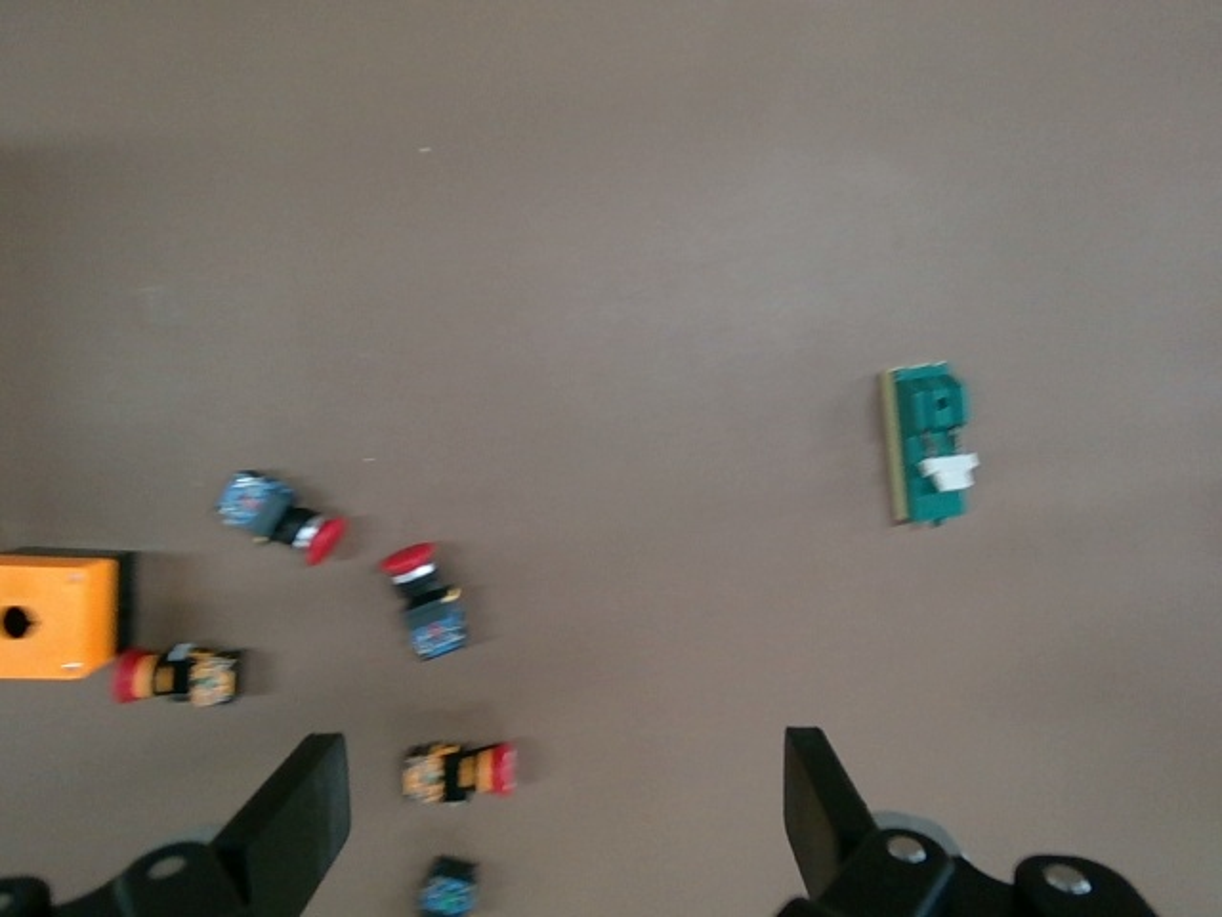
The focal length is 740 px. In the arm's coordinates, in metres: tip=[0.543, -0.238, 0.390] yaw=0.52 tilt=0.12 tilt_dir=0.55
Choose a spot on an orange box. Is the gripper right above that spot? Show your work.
Orange box: pixel (65, 600)
Going straight down, the gripper lands at: (543, 506)
Gap right in the image ≈ -0.301 m
Gap up in the image ≈ -0.041 m
Image right, in the arm's axes = (cos(yaw), sin(yaw)) = (cos(0.52), sin(0.52)) = (0.868, 0.497)
Image up, in the arm's axes = (-sin(yaw), cos(yaw)) = (-0.497, 0.868)
Move = gap right × image right + gap up × image up = -0.301 × (0.868, 0.497) + (-0.041) × (-0.497, 0.868) = (-0.241, -0.185) m
Goal = tip + move = (0.543, -0.238) + (-0.241, -0.185) = (0.302, -0.423) m
Distance to move = √((-0.241)² + (-0.185)²) = 0.304 m
Lined up (within 0.02 m)? 0.304 ≥ 0.02, so no
